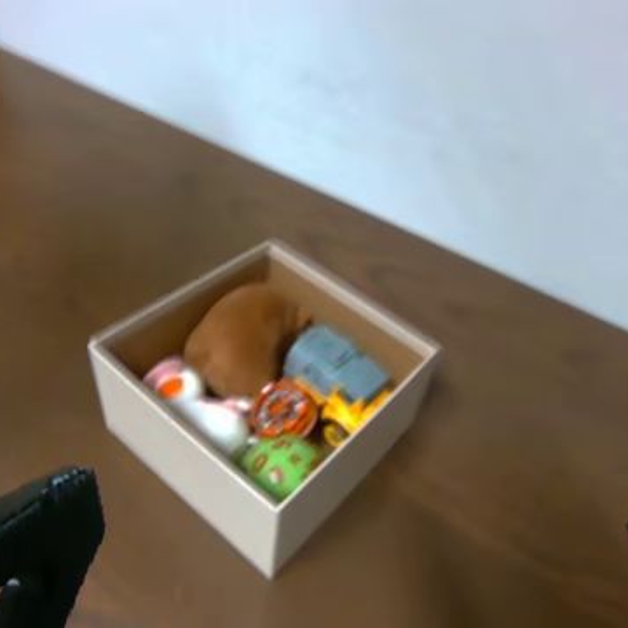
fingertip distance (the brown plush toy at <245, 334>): 377 mm.
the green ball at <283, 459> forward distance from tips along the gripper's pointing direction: 244 mm.
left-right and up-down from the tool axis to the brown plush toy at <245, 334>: 96 mm left; 136 mm down.
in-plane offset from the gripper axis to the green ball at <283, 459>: 56 mm left; 187 mm down.
